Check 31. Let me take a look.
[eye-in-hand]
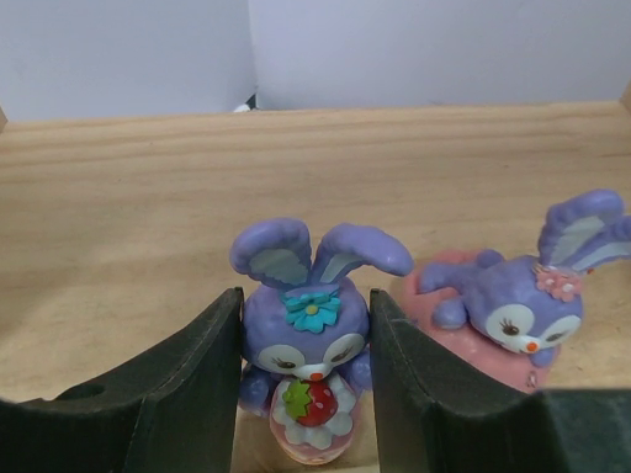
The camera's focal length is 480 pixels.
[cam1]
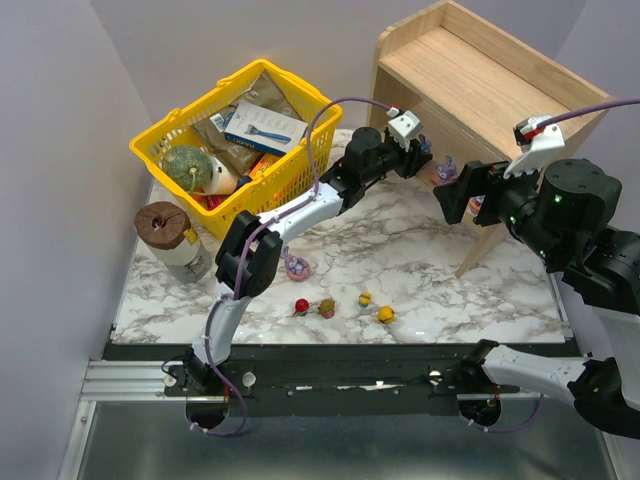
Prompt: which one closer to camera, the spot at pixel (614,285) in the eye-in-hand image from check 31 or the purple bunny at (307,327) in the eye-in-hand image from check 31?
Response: The purple bunny at (307,327) in the eye-in-hand image from check 31 sits closer.

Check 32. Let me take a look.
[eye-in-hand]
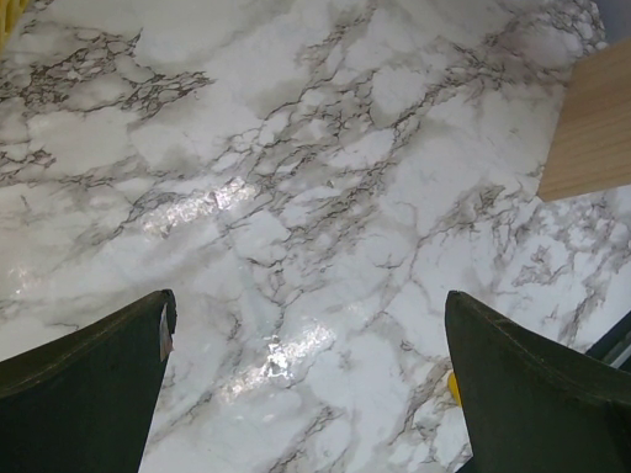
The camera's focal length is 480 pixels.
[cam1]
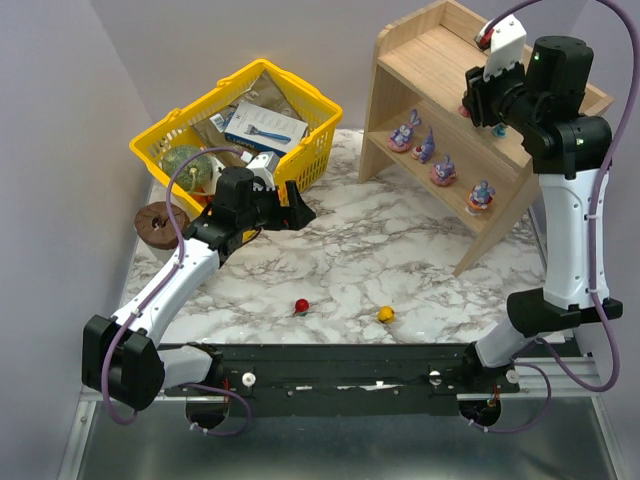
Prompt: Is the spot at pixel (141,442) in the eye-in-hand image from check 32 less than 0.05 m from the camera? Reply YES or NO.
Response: NO.

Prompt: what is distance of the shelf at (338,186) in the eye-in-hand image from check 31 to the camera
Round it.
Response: Looks like 0.24 m.

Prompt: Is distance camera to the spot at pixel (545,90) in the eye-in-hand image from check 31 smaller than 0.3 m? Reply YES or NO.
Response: NO.

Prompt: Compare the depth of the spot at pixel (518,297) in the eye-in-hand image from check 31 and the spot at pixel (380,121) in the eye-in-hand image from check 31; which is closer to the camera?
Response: The spot at pixel (518,297) in the eye-in-hand image from check 31 is nearer.

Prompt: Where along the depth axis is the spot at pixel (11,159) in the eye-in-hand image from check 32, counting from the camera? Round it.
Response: Around 0.29 m.

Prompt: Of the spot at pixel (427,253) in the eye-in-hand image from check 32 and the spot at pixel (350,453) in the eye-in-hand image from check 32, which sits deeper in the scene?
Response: the spot at pixel (427,253) in the eye-in-hand image from check 32

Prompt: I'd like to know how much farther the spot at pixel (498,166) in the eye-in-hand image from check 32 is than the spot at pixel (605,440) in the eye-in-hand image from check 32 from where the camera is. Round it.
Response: by 0.43 m

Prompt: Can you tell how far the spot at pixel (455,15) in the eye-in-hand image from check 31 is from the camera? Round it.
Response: I'd estimate 0.48 m.

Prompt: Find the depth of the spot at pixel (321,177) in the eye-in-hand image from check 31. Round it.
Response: Roughly 0.25 m from the viewpoint.

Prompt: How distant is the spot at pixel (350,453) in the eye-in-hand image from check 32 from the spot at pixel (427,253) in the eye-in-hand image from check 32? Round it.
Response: I'd say 0.18 m.

